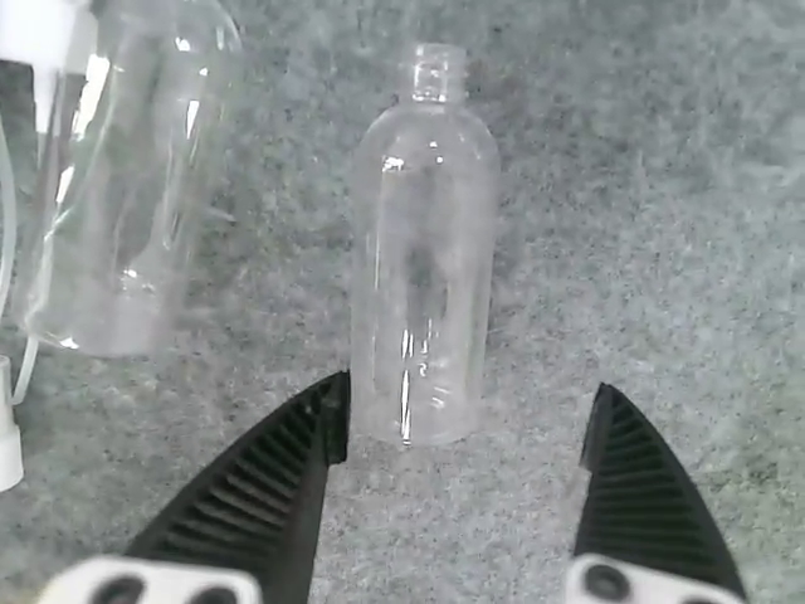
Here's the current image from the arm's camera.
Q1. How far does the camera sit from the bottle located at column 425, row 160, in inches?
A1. around 7.2 inches

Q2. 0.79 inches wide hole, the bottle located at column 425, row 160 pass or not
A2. no

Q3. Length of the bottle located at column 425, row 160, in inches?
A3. around 5.3 inches

